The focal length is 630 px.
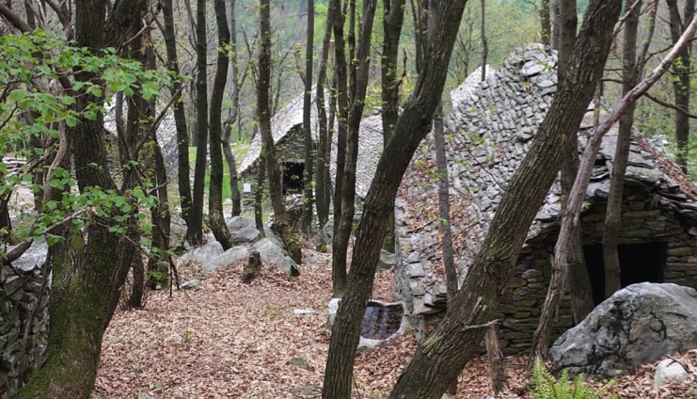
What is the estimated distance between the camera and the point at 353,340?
422 centimetres

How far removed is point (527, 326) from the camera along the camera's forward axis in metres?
8.06

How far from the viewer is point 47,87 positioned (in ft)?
14.6

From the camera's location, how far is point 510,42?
29580 mm

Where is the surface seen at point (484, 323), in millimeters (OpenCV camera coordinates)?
(809, 732, 3724)

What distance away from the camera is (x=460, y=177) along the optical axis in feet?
34.5

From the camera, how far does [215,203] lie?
42.7ft

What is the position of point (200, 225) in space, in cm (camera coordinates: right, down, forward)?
(-324, 56, 1405)

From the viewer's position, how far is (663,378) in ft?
15.7

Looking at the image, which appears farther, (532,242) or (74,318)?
(532,242)

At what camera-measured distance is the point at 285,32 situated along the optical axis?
3403 cm

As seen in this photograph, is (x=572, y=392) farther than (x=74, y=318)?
No

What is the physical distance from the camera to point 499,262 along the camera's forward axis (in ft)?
12.4

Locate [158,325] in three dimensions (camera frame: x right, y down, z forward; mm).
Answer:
(-2646, 1748, 8992)

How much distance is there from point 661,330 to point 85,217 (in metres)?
4.59

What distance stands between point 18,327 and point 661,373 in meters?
5.45

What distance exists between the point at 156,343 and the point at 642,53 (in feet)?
21.4

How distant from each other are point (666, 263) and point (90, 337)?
22.1ft

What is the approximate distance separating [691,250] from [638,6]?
12.2 ft

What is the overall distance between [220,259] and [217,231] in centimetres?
79

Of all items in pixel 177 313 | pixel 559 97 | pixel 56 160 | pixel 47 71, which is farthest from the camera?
pixel 177 313

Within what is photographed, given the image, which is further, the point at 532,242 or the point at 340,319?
the point at 532,242

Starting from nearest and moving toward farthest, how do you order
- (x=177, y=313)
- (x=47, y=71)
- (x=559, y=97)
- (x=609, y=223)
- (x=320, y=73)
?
(x=47, y=71), (x=559, y=97), (x=609, y=223), (x=177, y=313), (x=320, y=73)
